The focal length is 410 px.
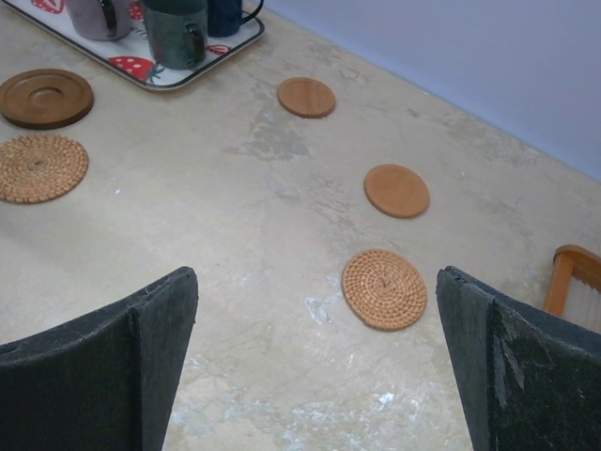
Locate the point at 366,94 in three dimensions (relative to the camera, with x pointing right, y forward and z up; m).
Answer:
(0.109, 0.666, 0.214)

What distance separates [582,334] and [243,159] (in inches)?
19.40

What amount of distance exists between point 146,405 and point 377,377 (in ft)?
1.10

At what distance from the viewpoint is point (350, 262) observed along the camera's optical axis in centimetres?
47.0

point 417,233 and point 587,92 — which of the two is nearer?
point 417,233

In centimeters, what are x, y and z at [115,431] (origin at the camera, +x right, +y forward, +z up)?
(-4.1, 9.1, -4.6)

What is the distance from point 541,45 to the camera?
58.7 cm

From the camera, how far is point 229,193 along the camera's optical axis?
508mm

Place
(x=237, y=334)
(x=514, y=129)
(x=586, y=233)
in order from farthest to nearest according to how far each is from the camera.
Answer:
(x=514, y=129) → (x=586, y=233) → (x=237, y=334)

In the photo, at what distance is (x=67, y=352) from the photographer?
0.248 feet

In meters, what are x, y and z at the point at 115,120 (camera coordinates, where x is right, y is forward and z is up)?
(-0.244, 0.550, 0.138)

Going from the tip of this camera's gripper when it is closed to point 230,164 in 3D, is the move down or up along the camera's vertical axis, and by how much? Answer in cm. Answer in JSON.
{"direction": "up", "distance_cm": 9.6}

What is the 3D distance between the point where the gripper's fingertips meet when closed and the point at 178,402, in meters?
0.28

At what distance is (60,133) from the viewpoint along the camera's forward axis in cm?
52.3

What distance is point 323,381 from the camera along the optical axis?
0.39 m

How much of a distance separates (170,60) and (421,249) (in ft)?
1.47

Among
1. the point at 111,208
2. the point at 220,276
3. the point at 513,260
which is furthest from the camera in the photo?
the point at 513,260

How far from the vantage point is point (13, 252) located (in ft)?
1.40

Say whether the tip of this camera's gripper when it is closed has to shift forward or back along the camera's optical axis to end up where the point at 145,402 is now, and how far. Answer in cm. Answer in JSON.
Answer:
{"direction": "back", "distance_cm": 4.4}

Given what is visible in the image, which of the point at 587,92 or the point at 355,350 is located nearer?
the point at 355,350

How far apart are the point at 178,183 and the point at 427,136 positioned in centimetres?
37.7

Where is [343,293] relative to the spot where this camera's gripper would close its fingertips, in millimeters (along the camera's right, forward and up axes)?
(42, 301, -58)

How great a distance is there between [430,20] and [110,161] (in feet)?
1.74

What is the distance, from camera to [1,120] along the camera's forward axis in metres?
0.52

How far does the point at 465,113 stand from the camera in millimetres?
678

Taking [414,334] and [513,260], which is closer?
[414,334]

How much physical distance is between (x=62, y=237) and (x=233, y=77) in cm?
34.5
